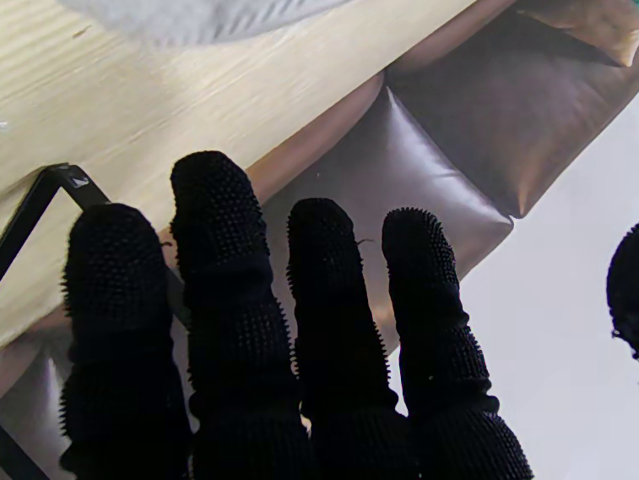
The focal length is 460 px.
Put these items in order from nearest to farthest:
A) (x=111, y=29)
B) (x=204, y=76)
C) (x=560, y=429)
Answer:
(x=111, y=29) → (x=204, y=76) → (x=560, y=429)

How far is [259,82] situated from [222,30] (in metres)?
0.075

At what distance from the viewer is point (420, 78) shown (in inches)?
19.32

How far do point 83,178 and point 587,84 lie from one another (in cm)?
53.7

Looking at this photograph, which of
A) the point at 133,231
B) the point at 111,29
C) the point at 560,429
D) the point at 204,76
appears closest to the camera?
the point at 133,231

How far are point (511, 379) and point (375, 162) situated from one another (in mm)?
249

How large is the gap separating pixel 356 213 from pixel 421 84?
162 millimetres

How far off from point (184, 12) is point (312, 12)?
0.099 meters

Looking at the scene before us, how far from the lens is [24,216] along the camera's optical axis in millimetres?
220

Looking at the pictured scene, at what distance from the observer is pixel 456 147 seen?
0.481 meters

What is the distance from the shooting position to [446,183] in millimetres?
470

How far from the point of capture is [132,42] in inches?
6.96

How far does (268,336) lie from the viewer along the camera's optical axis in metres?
0.091

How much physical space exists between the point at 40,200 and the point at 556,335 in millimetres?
448

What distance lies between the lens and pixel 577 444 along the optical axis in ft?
1.390

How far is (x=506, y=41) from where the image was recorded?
516mm

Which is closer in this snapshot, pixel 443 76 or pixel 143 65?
pixel 143 65

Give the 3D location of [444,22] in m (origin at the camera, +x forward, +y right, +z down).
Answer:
(0.485, 0.131, -0.228)

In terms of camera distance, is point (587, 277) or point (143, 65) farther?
point (587, 277)

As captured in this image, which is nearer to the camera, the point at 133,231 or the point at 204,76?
the point at 133,231

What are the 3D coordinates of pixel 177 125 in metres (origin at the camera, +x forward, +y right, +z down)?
(0.256, -0.077, -0.062)

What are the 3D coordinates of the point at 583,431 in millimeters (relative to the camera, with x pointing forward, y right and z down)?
(428, 255, 185)

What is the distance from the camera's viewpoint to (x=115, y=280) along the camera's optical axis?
0.085 meters
